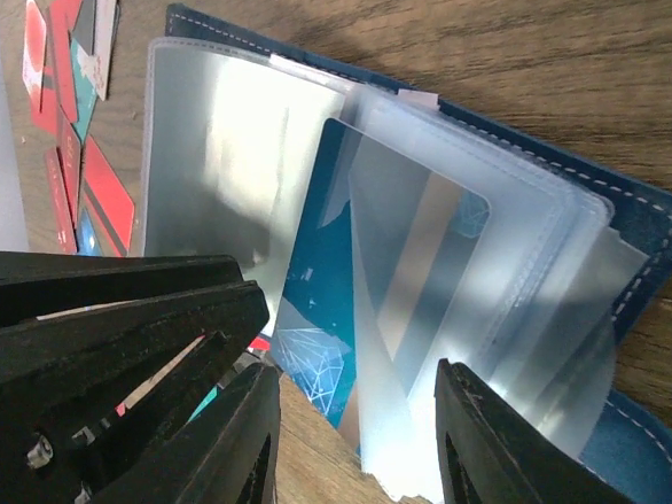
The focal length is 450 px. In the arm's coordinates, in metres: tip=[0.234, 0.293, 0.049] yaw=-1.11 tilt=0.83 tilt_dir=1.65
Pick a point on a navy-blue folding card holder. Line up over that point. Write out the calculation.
Navy-blue folding card holder: at (635, 455)
Where the gripper would land: (416, 360)
Offset right in the image ≈ 0.044 m
Offset up in the image ≈ -0.010 m
Image right, in the arm's axes = (cos(yaw), sin(yaw)) = (cos(-1.11), sin(-1.11)) = (0.445, -0.896)
Image up, in the arm's axes = (-sin(yaw), cos(yaw)) = (0.896, 0.445)
Move = offset right × image right + offset up × image up = 0.044 × (0.445, -0.896) + (-0.010) × (0.896, 0.445) = (0.011, -0.044) m
Target = tip + move = (0.234, 0.293) + (0.011, -0.044) = (0.245, 0.249) m
Distance to move = √(0.011² + (-0.044)²) = 0.045 m
Lined up to begin with (within 0.02 m)? 0.045 ≥ 0.02, so no
